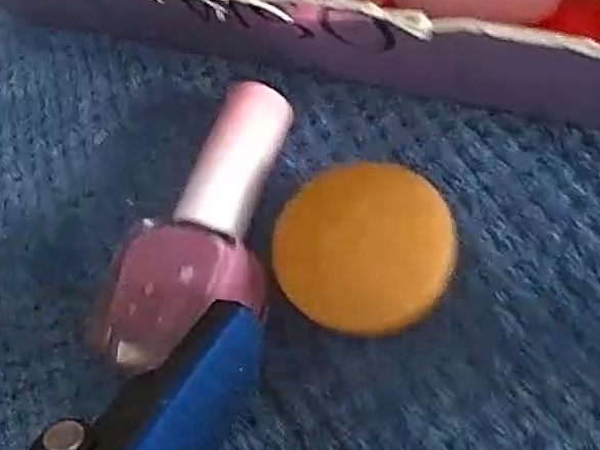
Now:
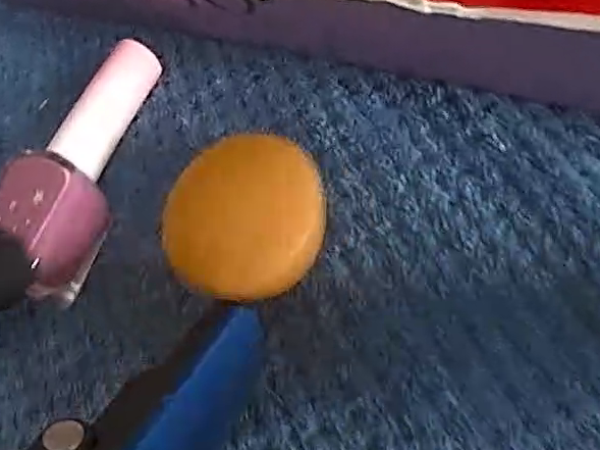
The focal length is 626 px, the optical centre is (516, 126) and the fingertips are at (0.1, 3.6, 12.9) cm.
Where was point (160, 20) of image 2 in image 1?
[248, 51]
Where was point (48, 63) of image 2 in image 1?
[98, 90]
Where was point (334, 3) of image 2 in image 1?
[499, 45]
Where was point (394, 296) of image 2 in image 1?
[569, 345]
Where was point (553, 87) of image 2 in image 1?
out of view
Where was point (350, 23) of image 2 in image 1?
[496, 65]
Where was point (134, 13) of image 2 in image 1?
[213, 41]
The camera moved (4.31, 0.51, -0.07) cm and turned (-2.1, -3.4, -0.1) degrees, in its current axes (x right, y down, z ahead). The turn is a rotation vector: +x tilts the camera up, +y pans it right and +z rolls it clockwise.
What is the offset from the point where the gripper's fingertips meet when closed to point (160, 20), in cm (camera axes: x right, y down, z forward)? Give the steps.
Match in image 1: (248, 51)
Lens distortion: too large to triangulate
Estimated depth ~ 16.7 cm
Right of the camera ~ -10.9 cm
Down from the camera ~ -3.2 cm
From the fingertips = (right, down, depth) - fingertips = (-10.9, -3.2, 16.7) - (0.1, 3.6, 12.9) = (-11.0, -6.8, 3.8) cm
If I closed now, would that point be between the fingertips? no
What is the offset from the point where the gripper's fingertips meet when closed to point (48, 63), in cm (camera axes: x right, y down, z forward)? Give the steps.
Match in image 1: (98, 90)
Lens distortion: too large to triangulate
Estimated depth ~ 17.7 cm
Right of the camera ~ -16.7 cm
Down from the camera ~ -2.2 cm
From the fingertips = (right, down, depth) - fingertips = (-16.7, -2.2, 17.7) - (0.1, 3.6, 12.9) = (-16.8, -5.8, 4.8) cm
If I closed now, would that point be between the fingertips? no
